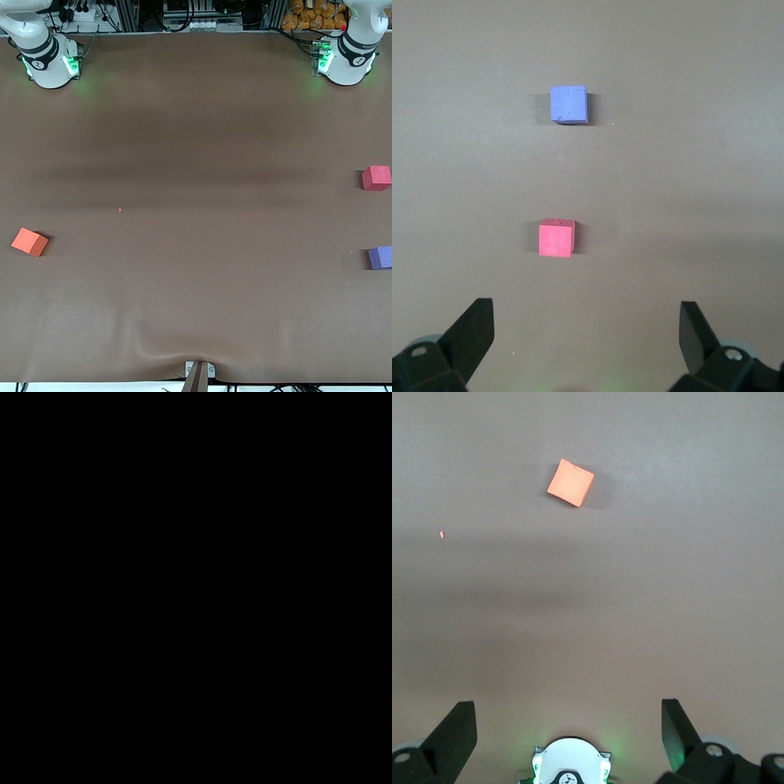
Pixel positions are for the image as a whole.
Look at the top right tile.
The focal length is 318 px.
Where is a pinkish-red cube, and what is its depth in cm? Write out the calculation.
Position in the image: (558, 239)
Endpoints: (538, 236), (575, 239)
Size in pixels = sqrt((575 - 538)^2 + (239 - 236)^2) = 37 px
Actual size: about 6.9 cm
Depth = focal length * actual size / size in pixels = 318 * 6.9 / 37 = 59.3 cm
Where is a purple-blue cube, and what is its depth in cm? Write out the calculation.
Position in the image: (568, 105)
Endpoints: (569, 85), (569, 123)
Size in pixels = 123 - 85 = 38 px
Actual size: about 6.6 cm
Depth = focal length * actual size / size in pixels = 318 * 6.6 / 38 = 55.2 cm
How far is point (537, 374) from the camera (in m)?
0.694
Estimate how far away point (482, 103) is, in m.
0.613
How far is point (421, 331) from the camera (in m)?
0.680
